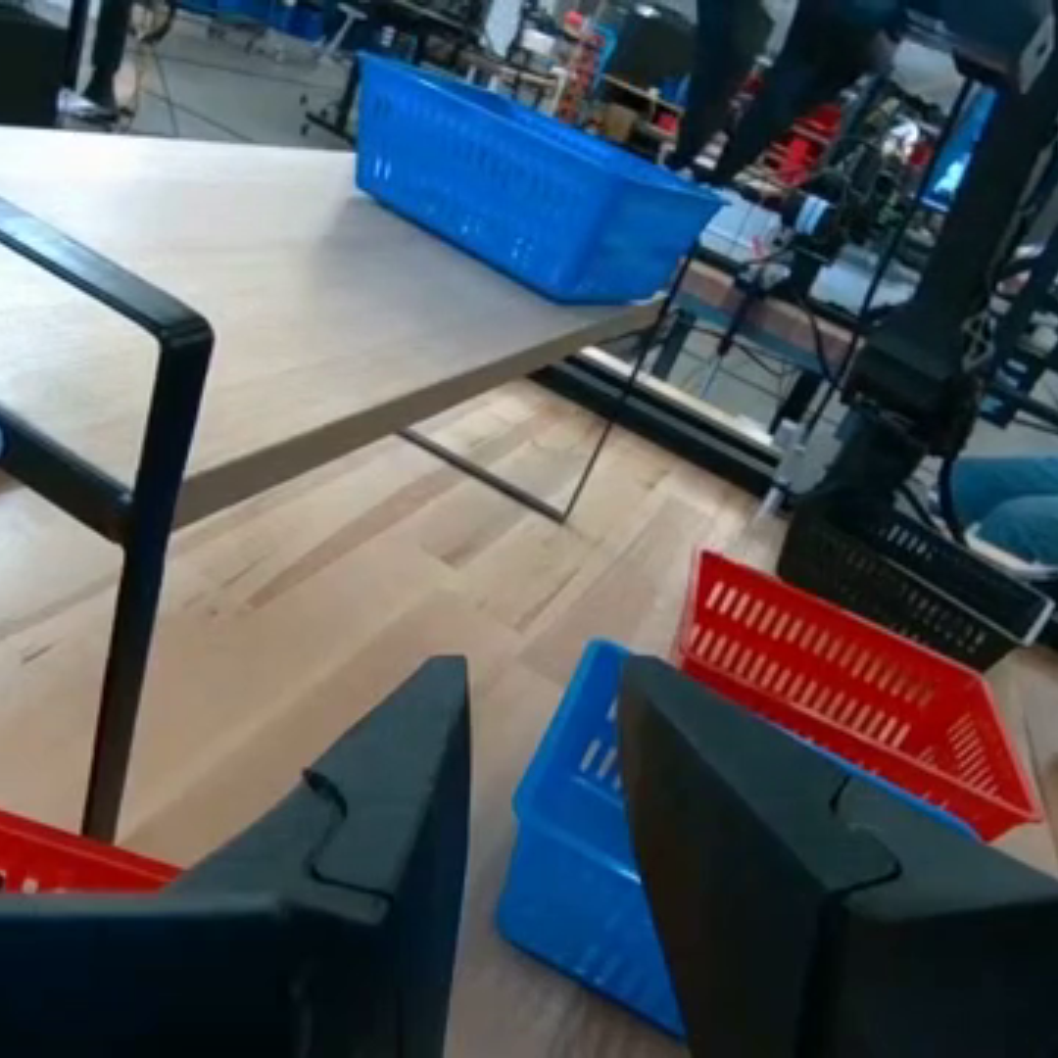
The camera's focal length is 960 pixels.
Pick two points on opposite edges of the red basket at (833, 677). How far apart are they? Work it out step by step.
Real span ≈ 16.7 cm
Edges: (689, 594), (1031, 785)
Span in pixels = √((1031 − 689)² + (785 − 594)²) = 392 px
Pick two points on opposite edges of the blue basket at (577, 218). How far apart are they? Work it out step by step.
Real span ≈ 16.5 cm
Edges: (359, 120), (674, 265)
Span in pixels = √((674 − 359)² + (265 − 120)²) = 347 px
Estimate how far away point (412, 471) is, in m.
0.563
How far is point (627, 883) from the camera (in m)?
0.262
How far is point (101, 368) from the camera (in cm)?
20.0
